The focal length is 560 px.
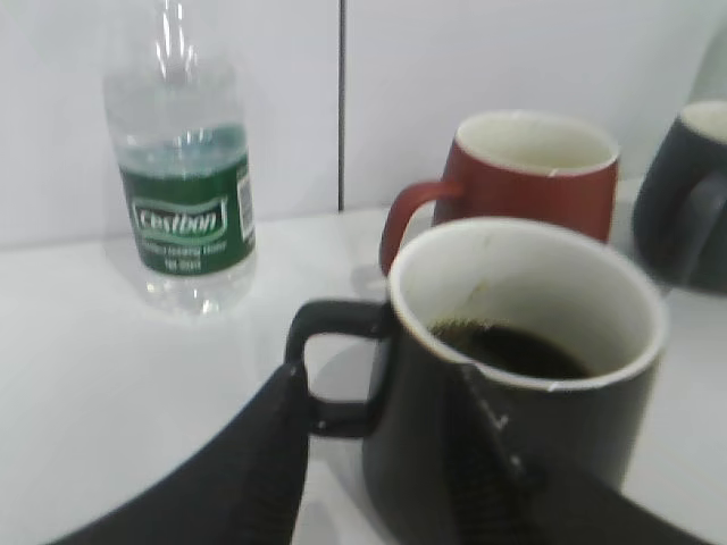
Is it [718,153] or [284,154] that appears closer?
[718,153]

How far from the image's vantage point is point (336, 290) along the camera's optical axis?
312mm

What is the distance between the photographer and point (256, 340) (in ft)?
0.903

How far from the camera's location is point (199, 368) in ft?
0.847

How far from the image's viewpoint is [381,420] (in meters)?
0.181

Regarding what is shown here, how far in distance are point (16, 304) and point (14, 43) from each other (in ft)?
0.433

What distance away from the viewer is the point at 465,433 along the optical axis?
0.328 feet

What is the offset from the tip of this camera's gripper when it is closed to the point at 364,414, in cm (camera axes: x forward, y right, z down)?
(7.9, -0.3, 2.2)

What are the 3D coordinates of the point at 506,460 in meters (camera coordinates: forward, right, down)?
(0.080, 0.020, 0.030)

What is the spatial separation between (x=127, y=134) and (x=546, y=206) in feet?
0.612

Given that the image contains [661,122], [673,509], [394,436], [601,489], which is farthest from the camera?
[661,122]

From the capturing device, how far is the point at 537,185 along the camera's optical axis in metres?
0.249

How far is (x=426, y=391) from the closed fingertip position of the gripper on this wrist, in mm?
39

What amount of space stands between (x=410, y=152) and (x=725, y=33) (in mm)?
252

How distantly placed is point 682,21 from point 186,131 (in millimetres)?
353

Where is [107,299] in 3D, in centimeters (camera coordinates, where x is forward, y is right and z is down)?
(29.9, -13.6, 2.4)

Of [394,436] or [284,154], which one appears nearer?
[394,436]

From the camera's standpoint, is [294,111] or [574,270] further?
[294,111]

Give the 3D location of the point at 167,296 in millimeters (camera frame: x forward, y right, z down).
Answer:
(283, -99, 22)

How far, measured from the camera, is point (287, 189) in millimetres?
367

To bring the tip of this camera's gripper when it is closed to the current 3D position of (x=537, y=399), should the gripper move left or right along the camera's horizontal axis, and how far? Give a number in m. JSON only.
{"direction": "right", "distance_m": 0.041}

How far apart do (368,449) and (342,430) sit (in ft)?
0.036

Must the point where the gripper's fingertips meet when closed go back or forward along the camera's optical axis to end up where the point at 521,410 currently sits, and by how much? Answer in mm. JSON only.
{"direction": "forward", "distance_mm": 23}

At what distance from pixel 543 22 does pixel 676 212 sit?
15.0cm

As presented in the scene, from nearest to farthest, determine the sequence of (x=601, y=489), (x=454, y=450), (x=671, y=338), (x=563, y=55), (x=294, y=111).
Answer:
1. (x=601, y=489)
2. (x=454, y=450)
3. (x=671, y=338)
4. (x=294, y=111)
5. (x=563, y=55)

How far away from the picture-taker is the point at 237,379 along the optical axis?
0.253m

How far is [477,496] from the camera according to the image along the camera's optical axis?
93 millimetres
